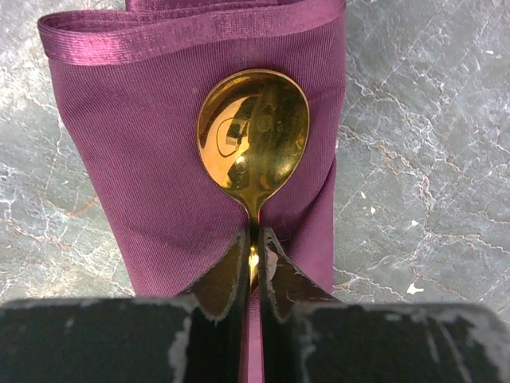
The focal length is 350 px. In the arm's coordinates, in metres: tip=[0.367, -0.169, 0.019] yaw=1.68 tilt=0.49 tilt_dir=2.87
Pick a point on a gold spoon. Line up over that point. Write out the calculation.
Gold spoon: pixel (254, 113)
Where the gripper would land: (250, 225)
Offset right in the image: about 0.001 m
Offset up in the image: about 0.052 m
Image right, in the arm's axes = (cos(yaw), sin(yaw)) = (cos(1.68), sin(1.68)) = (-0.109, 0.994)
Image up, in the arm's axes = (-sin(yaw), cos(yaw)) = (-0.994, -0.109)
Move = offset right * image right + offset up * image up = 0.001 * (-0.109, 0.994) + 0.052 * (-0.994, -0.109) = (-0.052, -0.005) m
Target = tip + move = (0.367, -0.169) + (-0.052, -0.005) = (0.315, -0.174) m
Length of the move = sqrt((-0.052)^2 + (-0.005)^2) = 0.052 m
Lined up before the move (within 0.02 m)? 0.052 >= 0.02, so no
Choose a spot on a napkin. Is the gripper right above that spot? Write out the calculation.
Napkin: pixel (142, 59)
Where the gripper would land: (250, 225)
Offset right in the image: about -0.037 m
Offset up in the image: about 0.072 m
Image right, in the arm's axes = (cos(yaw), sin(yaw)) = (cos(1.68), sin(1.68)) = (-0.109, 0.994)
Image up, in the arm's axes = (-sin(yaw), cos(yaw)) = (-0.994, -0.109)
Move = offset right * image right + offset up * image up = -0.037 * (-0.109, 0.994) + 0.072 * (-0.994, -0.109) = (-0.068, -0.045) m
Target = tip + move = (0.367, -0.169) + (-0.068, -0.045) = (0.299, -0.214) m
Length of the move = sqrt((-0.068)^2 + (-0.045)^2) = 0.082 m
Lined up (within 0.02 m)? 0.082 >= 0.02, so no
